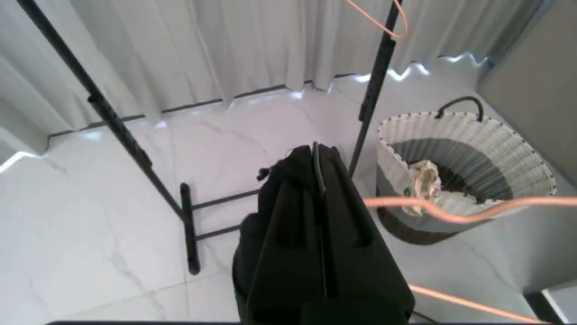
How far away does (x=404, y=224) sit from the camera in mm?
1085

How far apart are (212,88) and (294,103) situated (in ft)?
1.481

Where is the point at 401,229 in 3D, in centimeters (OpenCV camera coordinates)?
(44.2, 25.4, 113.4)

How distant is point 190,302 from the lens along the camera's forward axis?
42.68 inches

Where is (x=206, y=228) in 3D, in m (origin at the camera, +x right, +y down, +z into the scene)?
(-0.345, 0.274, 1.240)

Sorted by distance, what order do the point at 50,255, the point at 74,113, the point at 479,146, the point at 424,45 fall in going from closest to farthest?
1. the point at 479,146
2. the point at 50,255
3. the point at 74,113
4. the point at 424,45

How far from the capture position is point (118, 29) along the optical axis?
119.9cm

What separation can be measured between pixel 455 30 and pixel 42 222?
7.472ft

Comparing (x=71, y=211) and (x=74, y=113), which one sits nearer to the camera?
(x=71, y=211)

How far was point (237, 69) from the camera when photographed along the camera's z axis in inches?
60.12

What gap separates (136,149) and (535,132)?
70.32 inches

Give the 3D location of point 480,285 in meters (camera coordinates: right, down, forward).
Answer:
(0.739, 0.467, 1.119)

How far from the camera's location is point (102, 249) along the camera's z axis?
118.8cm

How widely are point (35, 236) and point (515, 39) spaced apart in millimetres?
2434

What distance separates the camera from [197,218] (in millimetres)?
1265

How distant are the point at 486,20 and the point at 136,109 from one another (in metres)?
1.968

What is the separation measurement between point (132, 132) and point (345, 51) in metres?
1.206

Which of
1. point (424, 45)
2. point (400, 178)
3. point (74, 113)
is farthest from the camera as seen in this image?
point (424, 45)

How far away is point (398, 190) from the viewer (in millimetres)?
946

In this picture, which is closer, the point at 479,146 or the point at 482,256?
the point at 479,146

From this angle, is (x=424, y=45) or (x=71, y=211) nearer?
(x=71, y=211)

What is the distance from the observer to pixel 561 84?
4.292 ft

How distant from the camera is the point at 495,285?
44.01 inches
